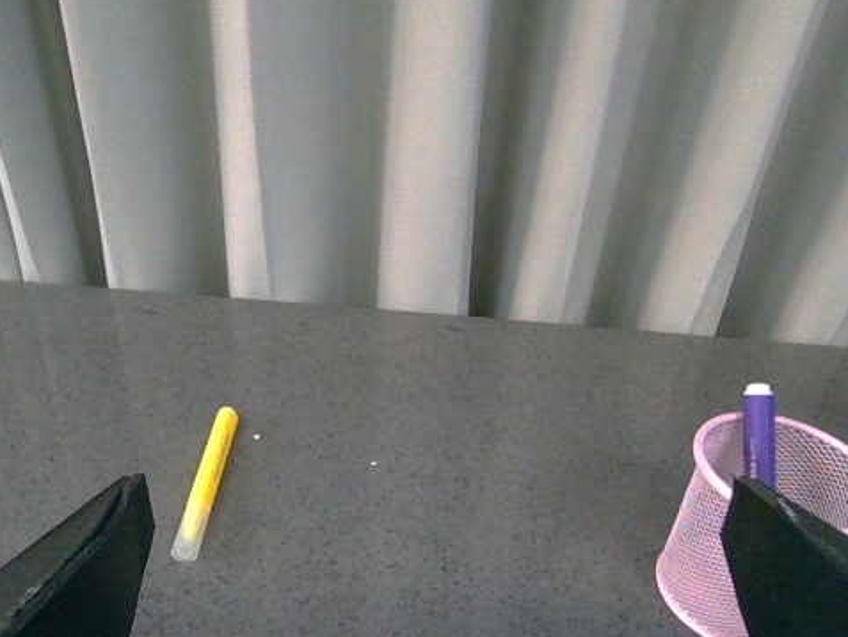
What is the remaining forward travel for the fingers to reach the purple pen at (x=760, y=403) in cm? Answer in a sentence.

In the gripper's forward direction, the gap from the tips to the purple pen at (x=760, y=403) measures 22.5 centimetres.

Measure how far the yellow marker at (x=201, y=495) is from the gripper's fingertips. Report lengths in cm. Answer in a sentence.

From the end effector fingertips to the yellow marker at (x=201, y=495) it is 35.8 centimetres.

Does the end effector need a leftward or rightward shift to align with the purple pen at (x=760, y=403)? Answer in a sentence.

The lateral correction needed for the purple pen at (x=760, y=403) is to the right.

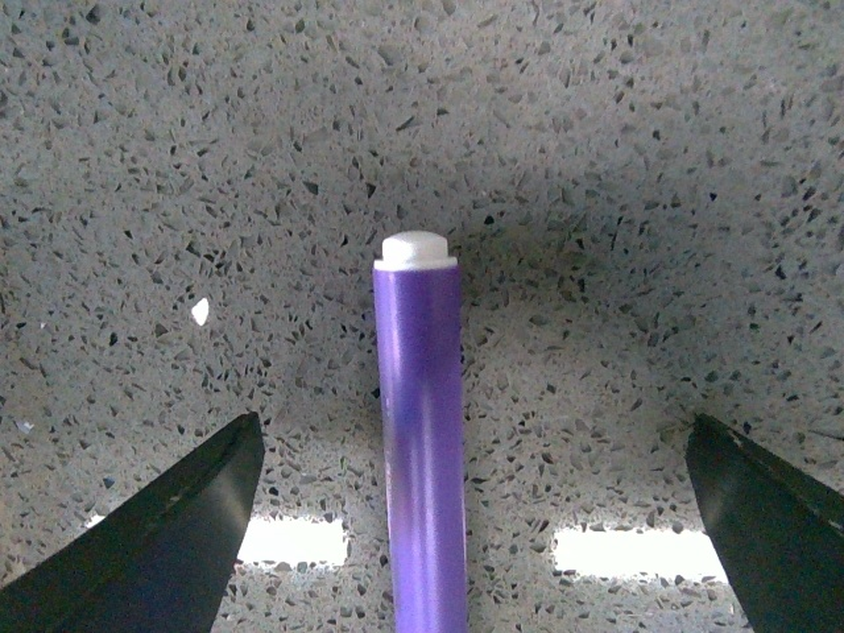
Measure how far the purple pen at (x=417, y=277) is from the gripper's fingertips. Report lengths in cm. Answer in a sentence.

From the end effector fingertips to the purple pen at (x=417, y=277) it is 3.3 centimetres.

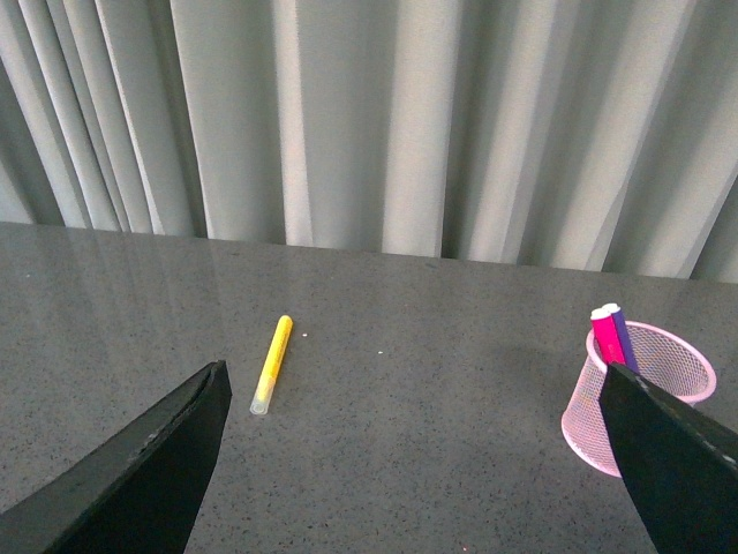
Measure how far the yellow marker at (x=260, y=404) is from the gripper's fingertips. Report lengths in cm. Answer in a sentence.

From the end effector fingertips to the yellow marker at (x=260, y=404) it is 34.2 centimetres.

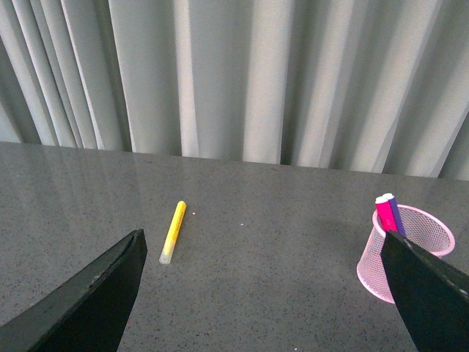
Measure how far the purple pen at (x=388, y=196) is from the gripper's fingertips. Report lengths in cm. Answer in a sentence.

From the end effector fingertips to the purple pen at (x=388, y=196) it is 28.3 centimetres.

